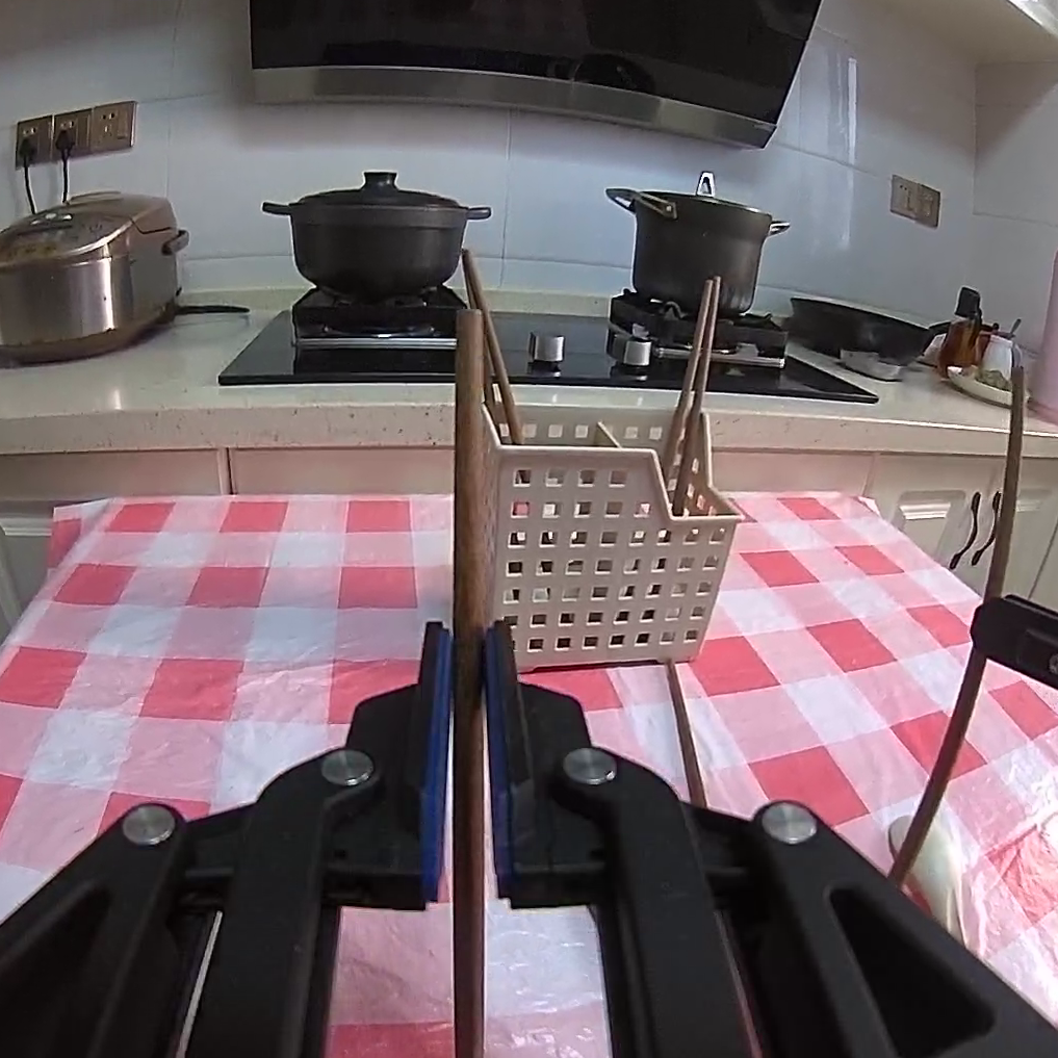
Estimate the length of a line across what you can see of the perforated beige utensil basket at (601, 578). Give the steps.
True size ≈ 15.8 cm
Edge pixels: (611, 409), (618, 662)
Apparent size = √((618 − 611)² + (662 − 409)²) = 253 px
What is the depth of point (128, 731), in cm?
30.3
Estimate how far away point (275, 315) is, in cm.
94.3
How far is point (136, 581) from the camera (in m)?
0.44
